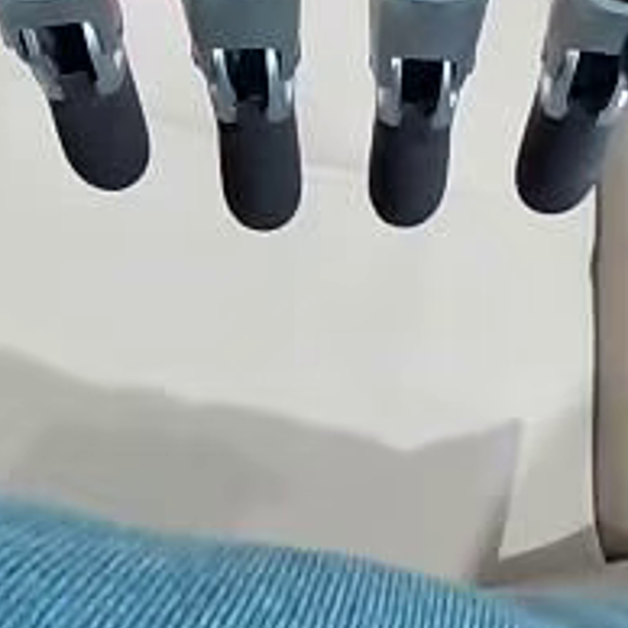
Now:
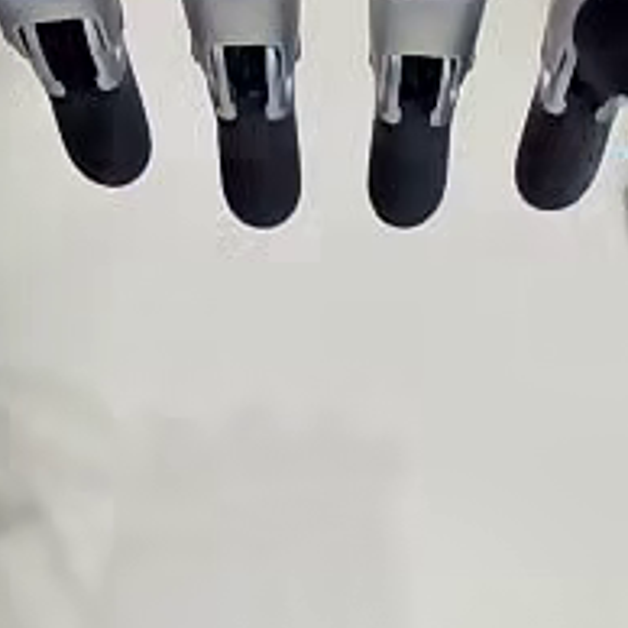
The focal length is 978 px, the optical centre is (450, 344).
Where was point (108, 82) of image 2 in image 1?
on the gripper
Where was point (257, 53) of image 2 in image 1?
on the gripper
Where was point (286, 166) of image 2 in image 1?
on the gripper
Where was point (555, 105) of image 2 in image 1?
on the gripper
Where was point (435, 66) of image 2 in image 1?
on the gripper
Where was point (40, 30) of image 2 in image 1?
on the gripper
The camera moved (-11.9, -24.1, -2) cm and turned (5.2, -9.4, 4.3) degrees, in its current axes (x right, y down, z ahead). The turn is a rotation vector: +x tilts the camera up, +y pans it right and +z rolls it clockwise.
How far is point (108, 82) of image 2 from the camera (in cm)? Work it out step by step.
In image 1: it moves with the camera, so can't triangulate
Depth ≈ 14.1 cm
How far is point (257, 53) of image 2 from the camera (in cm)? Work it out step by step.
In image 1: it moves with the camera, so can't triangulate
Depth ≈ 14.4 cm
